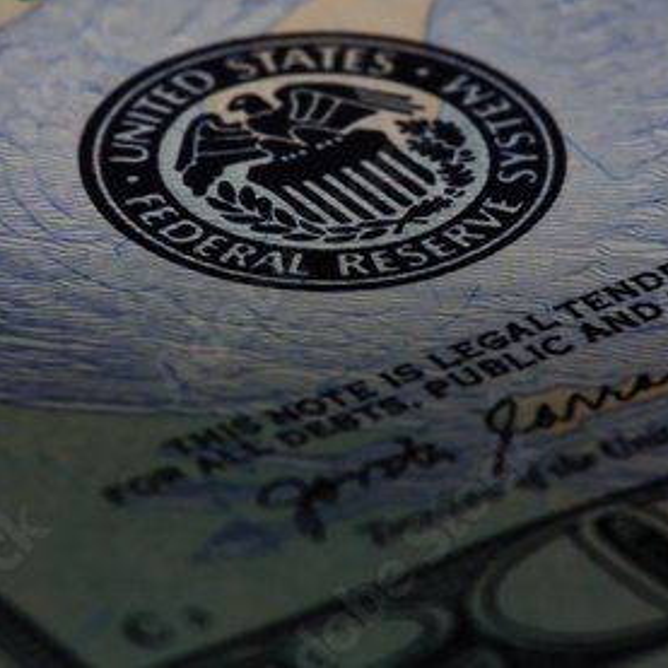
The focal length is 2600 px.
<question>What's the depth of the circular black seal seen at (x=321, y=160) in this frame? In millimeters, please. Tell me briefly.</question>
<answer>The z-distance from the camera to the circular black seal seen at (x=321, y=160) is 92 mm.</answer>
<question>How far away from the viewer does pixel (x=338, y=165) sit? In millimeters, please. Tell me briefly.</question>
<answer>Relative to the camera, pixel (x=338, y=165) sits at a depth of 91 mm.</answer>
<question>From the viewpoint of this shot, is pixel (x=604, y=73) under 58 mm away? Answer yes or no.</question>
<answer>No</answer>
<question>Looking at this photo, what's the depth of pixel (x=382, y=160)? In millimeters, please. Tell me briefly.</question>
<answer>The estimated depth of pixel (x=382, y=160) from the camera is 92 mm.</answer>
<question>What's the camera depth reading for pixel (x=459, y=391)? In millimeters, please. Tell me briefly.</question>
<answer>From where the picture was taken, pixel (x=459, y=391) is about 84 mm away.</answer>
